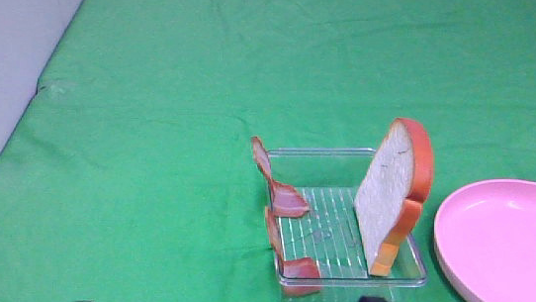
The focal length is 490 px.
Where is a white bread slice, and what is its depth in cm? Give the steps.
Pixel: (394, 191)
Edge pixels: (363, 252), (425, 130)
Apparent size = sqrt((425 - 363)**2 + (252 - 130)**2) = 137 px
Physical size ~ 13.8 cm
Distance = focal length * physical size / apparent size = 490 * 13.8 / 137 = 49.4 cm
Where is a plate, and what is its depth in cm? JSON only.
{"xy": [488, 224], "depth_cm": 53.8}
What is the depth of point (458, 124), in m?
0.691
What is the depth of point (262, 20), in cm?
92.3
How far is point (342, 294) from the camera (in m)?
0.452
